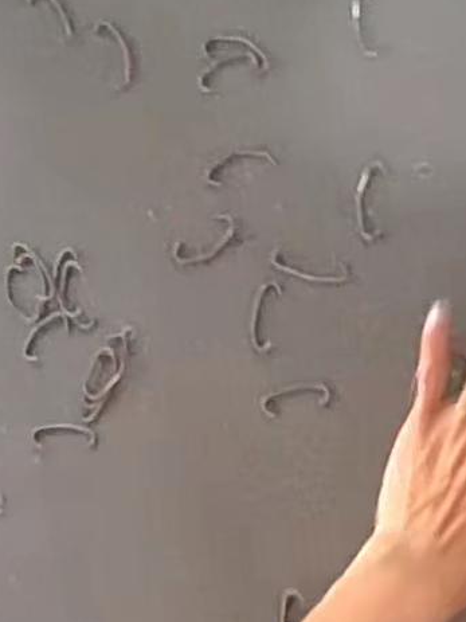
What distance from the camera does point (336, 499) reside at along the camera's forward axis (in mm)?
462

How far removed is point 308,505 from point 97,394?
12.8 cm

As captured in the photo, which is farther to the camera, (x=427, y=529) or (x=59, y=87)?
(x=59, y=87)

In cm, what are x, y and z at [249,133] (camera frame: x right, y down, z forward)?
(0.9, -9.4, 47.1)

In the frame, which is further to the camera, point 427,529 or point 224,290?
point 224,290

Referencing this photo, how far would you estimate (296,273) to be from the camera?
18.40 inches

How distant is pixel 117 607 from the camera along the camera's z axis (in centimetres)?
50.7

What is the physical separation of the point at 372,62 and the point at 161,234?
144 mm

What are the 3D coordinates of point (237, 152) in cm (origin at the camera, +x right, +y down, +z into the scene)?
(0.2, -8.4, 47.3)

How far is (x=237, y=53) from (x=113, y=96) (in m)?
0.073

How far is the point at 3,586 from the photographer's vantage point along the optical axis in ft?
1.693

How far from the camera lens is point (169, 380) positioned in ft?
1.609

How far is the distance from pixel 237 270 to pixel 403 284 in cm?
8.8

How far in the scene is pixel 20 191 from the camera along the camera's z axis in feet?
1.677

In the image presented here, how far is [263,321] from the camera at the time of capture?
473 millimetres

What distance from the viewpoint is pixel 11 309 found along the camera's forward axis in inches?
19.93

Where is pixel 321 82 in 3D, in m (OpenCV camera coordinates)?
(0.046, -0.119, 0.458)

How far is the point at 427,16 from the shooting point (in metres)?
0.442

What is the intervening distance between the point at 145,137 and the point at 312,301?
0.419ft

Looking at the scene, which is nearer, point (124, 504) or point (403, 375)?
point (403, 375)

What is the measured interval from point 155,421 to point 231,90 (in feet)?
0.597
